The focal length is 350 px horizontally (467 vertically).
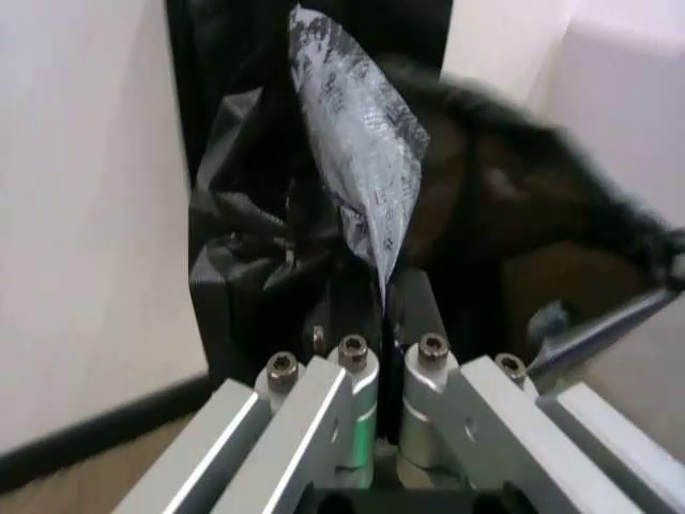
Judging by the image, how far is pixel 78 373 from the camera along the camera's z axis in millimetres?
404

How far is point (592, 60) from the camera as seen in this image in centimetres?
55.6

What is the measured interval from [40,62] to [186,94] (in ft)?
0.362

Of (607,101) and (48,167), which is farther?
(607,101)

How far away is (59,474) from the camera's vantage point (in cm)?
44.0

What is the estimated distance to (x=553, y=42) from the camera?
0.585m

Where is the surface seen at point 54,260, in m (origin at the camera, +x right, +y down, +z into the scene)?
(-0.287, 0.000, 0.343)

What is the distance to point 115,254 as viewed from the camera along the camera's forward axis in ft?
1.217

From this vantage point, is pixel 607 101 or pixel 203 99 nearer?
pixel 203 99

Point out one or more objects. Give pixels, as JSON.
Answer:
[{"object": "garbage bag", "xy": [252, 230]}]

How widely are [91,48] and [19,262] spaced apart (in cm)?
17.1

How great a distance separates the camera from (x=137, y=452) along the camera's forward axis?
0.471 metres

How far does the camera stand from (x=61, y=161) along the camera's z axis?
314mm

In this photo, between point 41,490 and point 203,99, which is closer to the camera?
point 203,99

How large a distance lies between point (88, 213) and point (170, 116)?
0.359ft

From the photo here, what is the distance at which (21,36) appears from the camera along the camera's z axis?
270 millimetres

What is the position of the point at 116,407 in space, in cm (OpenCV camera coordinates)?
(-29.3, 14.3, 44.7)

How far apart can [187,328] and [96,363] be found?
104 mm
